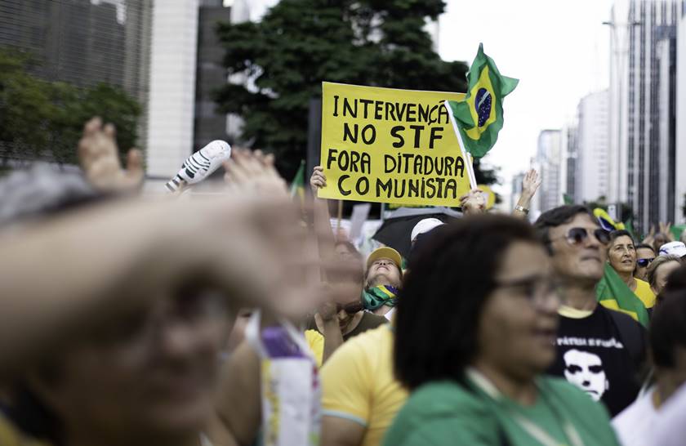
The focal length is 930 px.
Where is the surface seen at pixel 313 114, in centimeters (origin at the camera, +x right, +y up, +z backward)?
(-59, 213, -1834)

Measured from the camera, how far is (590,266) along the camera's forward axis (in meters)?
3.50

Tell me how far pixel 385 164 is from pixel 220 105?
2423cm

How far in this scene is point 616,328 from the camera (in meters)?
3.41

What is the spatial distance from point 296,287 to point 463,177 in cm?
586

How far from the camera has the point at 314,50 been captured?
28.3 metres

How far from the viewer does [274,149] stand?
28203 millimetres

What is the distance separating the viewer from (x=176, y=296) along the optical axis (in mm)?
1227

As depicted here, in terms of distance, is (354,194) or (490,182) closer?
(354,194)

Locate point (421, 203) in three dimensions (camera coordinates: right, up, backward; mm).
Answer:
(593, 144, -7004)

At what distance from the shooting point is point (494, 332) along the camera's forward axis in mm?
2092

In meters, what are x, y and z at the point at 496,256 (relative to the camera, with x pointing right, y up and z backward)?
(0.35, -0.08, -2.12)

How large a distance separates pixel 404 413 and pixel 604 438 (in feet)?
1.67

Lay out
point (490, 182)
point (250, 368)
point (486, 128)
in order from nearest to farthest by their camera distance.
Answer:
point (250, 368) → point (486, 128) → point (490, 182)

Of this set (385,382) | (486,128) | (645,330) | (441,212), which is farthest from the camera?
(441,212)

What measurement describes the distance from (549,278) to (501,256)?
4.8 inches

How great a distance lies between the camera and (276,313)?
1.36m

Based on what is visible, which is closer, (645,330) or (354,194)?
(645,330)

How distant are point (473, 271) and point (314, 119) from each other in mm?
16682

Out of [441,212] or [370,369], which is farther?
[441,212]

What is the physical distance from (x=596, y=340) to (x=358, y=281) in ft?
2.99

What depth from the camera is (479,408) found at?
2.01m

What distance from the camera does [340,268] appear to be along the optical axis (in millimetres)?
1917
